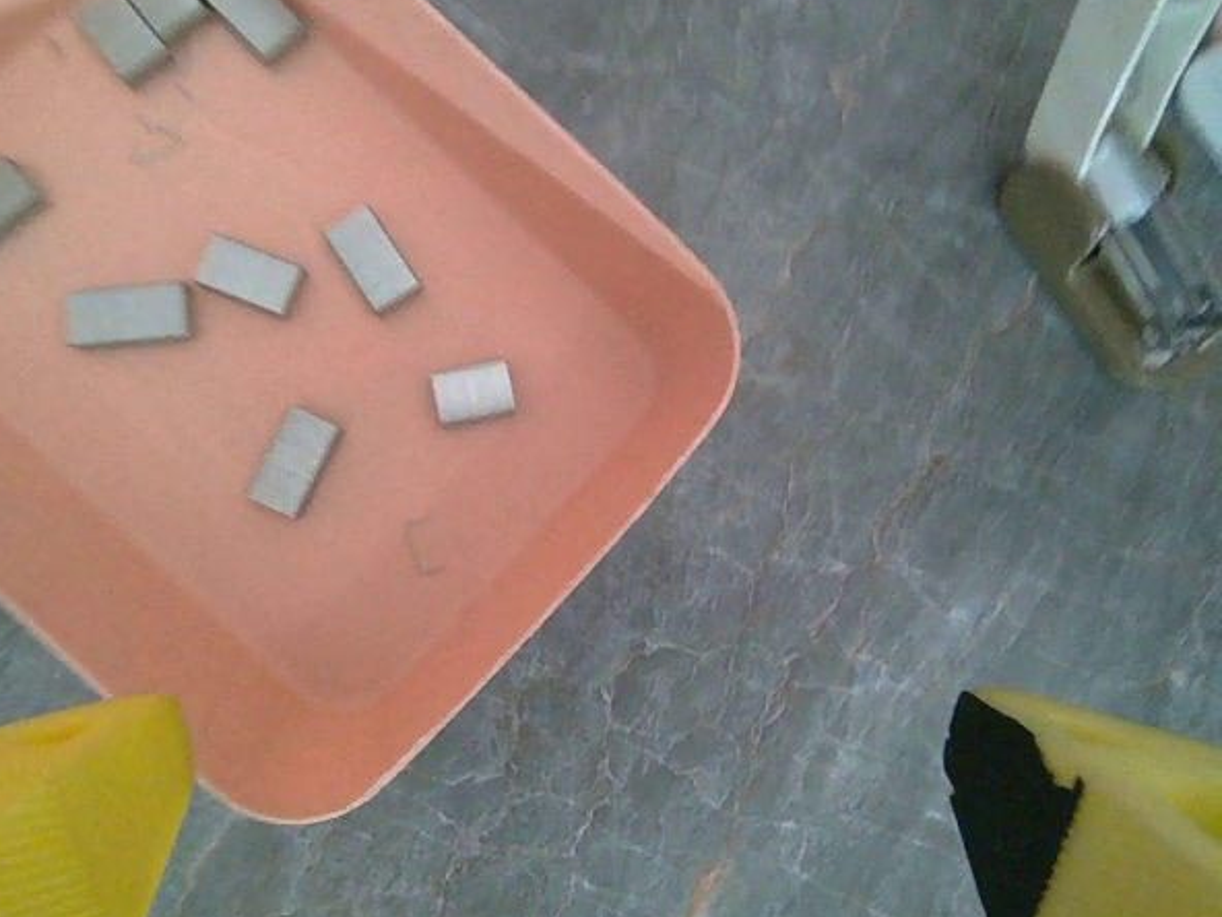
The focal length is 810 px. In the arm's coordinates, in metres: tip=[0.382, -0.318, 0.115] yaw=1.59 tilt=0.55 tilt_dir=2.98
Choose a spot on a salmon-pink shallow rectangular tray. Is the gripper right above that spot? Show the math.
Salmon-pink shallow rectangular tray: pixel (320, 641)
Spot straight below the gripper: (532, 649)
Error right in the image ~ -0.046 m
Error up in the image ~ -0.005 m
Image right, in the arm's axes = (cos(yaw), sin(yaw)) = (cos(1.59), sin(1.59)) = (-0.019, 1.000)
Image up, in the arm's axes = (-sin(yaw), cos(yaw)) = (-1.000, -0.019)
Move = error right * image right + error up * image up = -0.046 * (-0.019, 1.000) + (-0.005) * (-1.000, -0.019) = (0.006, -0.046) m
Goal = tip + move = (0.382, -0.318) + (0.006, -0.046) = (0.388, -0.364) m
Length of the move = sqrt(0.006**2 + (-0.046)**2) = 0.046 m
Lined up (within 0.02 m)? 0.046 >= 0.02, so no
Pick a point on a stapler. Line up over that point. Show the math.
Stapler: pixel (1086, 203)
Spot straight below the gripper: (532, 649)
Error right in the image ~ 0.128 m
Error up in the image ~ 0.093 m
Image right, in the arm's axes = (cos(yaw), sin(yaw)) = (cos(1.59), sin(1.59)) = (-0.019, 1.000)
Image up, in the arm's axes = (-sin(yaw), cos(yaw)) = (-1.000, -0.019)
Move = error right * image right + error up * image up = 0.128 * (-0.019, 1.000) + 0.093 * (-1.000, -0.019) = (-0.095, 0.126) m
Goal = tip + move = (0.382, -0.318) + (-0.095, 0.126) = (0.287, -0.192) m
Length of the move = sqrt((-0.095)**2 + 0.126**2) = 0.158 m
Lined up before the move (within 0.02 m)? 0.158 >= 0.02, so no
